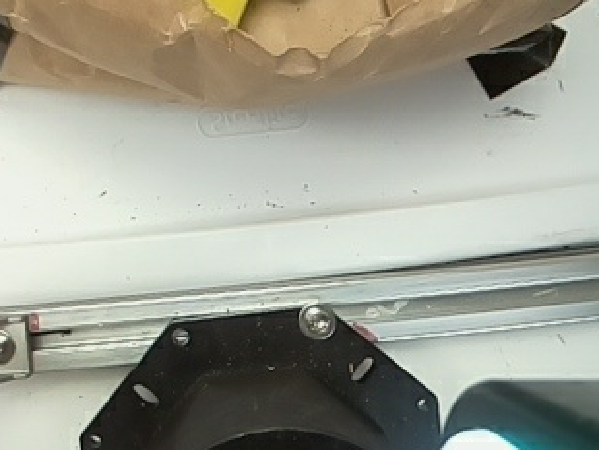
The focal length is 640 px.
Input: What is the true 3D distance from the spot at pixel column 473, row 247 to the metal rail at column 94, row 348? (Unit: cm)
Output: approx. 16.6 centimeters
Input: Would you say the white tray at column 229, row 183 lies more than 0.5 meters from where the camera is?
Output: no
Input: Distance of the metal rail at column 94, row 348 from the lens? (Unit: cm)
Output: approx. 26.4 centimeters
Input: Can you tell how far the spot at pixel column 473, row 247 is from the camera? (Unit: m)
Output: approx. 0.284 meters
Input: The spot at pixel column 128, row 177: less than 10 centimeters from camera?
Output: no
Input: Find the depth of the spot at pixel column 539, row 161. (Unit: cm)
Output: approx. 29.1 centimeters
